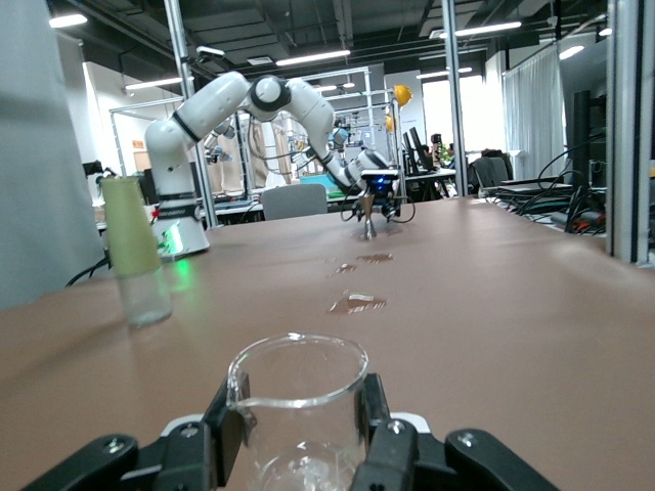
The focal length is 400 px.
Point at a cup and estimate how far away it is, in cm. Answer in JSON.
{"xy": [294, 384], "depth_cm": 16.0}
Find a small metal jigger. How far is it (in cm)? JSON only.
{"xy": [366, 198], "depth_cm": 112.4}
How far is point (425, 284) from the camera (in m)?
0.654
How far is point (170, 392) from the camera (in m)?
0.416
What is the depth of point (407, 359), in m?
0.419
